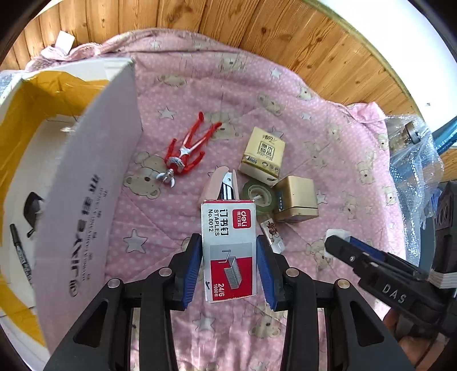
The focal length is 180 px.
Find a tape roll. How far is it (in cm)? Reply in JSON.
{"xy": [258, 195], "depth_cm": 23.0}
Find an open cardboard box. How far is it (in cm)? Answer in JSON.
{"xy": [91, 171], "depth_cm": 10.8}
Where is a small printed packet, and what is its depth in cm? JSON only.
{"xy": [273, 233], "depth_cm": 21.7}
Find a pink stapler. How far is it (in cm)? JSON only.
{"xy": [221, 185], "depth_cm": 20.6}
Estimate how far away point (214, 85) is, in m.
0.259
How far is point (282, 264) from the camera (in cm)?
8.5
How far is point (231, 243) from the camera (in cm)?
11.2
